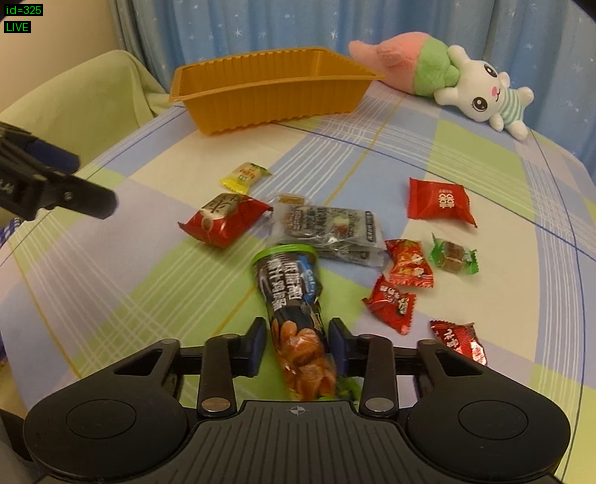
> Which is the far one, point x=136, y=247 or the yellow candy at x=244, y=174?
yellow candy at x=244, y=174
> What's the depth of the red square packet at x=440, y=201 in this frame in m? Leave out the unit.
0.22
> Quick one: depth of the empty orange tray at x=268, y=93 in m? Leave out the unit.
0.28
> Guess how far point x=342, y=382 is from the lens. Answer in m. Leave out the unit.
0.12
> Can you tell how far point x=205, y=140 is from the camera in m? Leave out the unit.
0.32
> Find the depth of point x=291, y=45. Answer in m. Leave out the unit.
0.67
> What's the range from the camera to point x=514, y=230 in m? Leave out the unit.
0.22
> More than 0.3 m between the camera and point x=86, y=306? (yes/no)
No
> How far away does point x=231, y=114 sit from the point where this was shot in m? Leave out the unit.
0.29
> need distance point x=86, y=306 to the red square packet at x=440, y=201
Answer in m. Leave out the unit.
0.31
